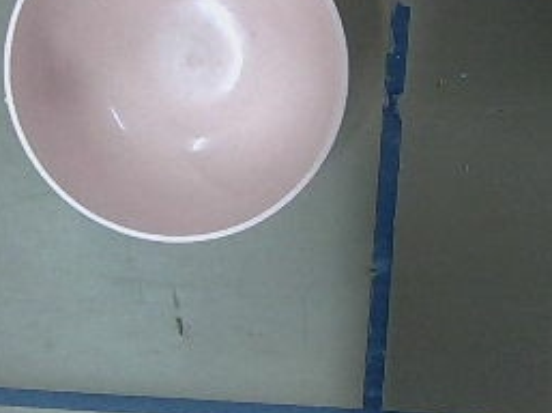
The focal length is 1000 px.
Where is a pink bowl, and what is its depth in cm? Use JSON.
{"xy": [179, 69], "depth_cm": 48.5}
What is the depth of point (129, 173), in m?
0.469
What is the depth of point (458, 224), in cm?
50.1
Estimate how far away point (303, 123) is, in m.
0.451
